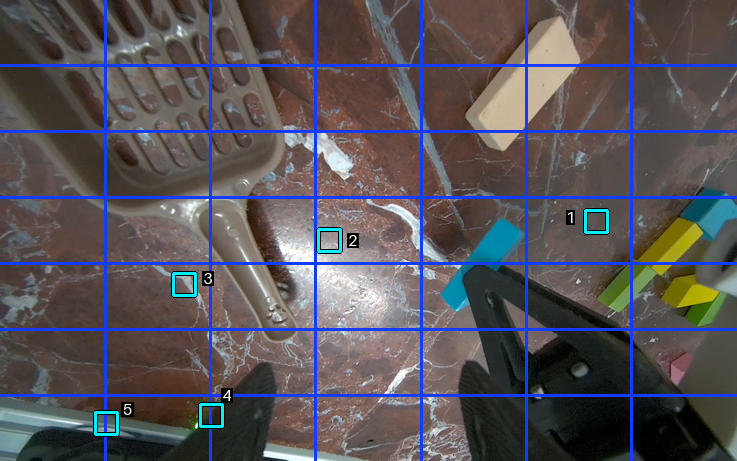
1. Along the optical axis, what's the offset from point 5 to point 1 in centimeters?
3.7 cm
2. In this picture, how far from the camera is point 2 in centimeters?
16.9 cm
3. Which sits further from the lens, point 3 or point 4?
point 3
